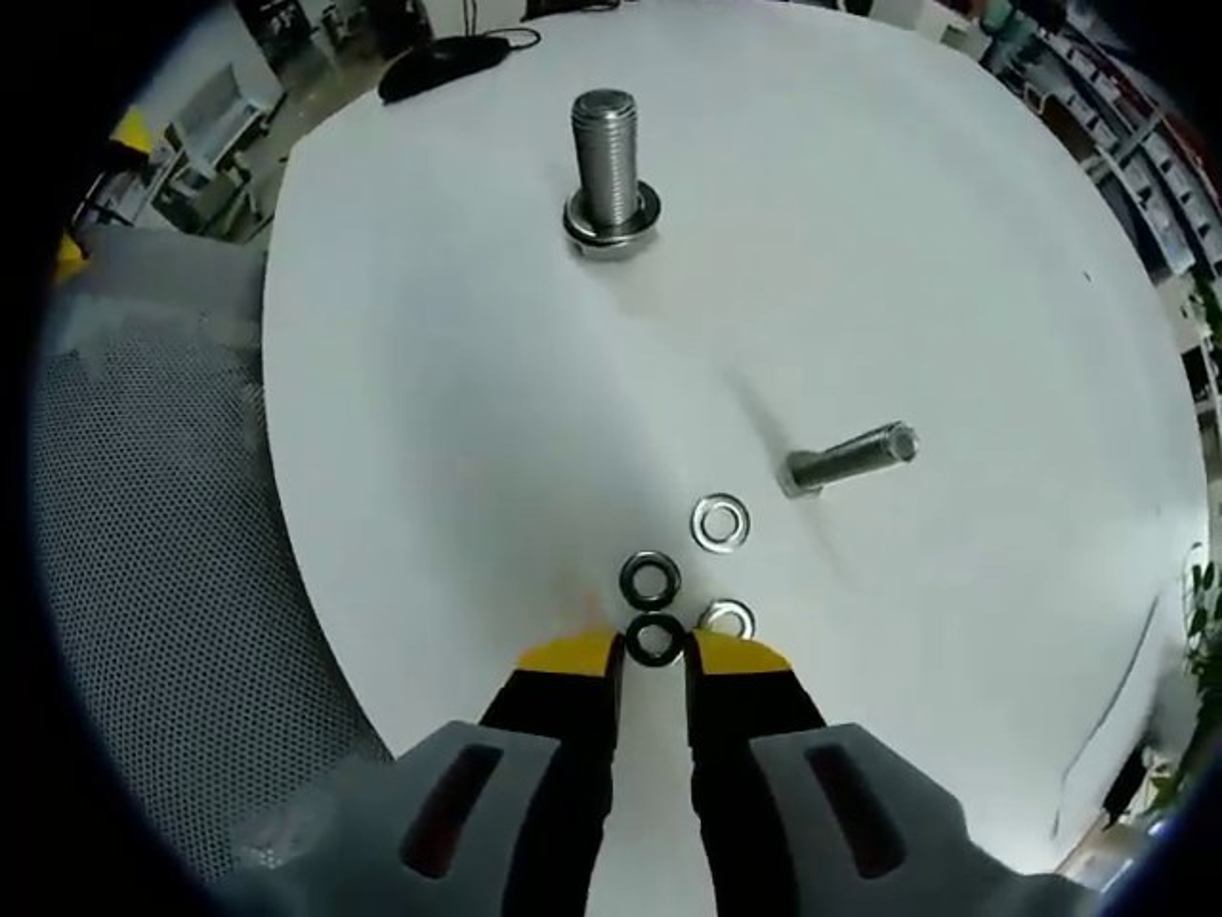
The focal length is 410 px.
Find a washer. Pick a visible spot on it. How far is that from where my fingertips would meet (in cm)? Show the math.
Where the fingertips would meet: pixel (669, 622), depth ≈ 12.8 cm
Washer: pixel (718, 505), depth ≈ 12.8 cm
Forward = object depth − fingertip depth = 12.8 − 12.8 = 0.0 cm
Right of the fingertips ≈ 1.5 cm
Down from the fingertips ≈ -4.0 cm
Total distance = √(forward² + right² + down²) = √(0.0² + 1.5² + (-4.0)²) = 4.3 cm
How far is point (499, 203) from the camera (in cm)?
15.1
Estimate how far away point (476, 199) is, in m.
0.15
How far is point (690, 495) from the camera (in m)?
0.13
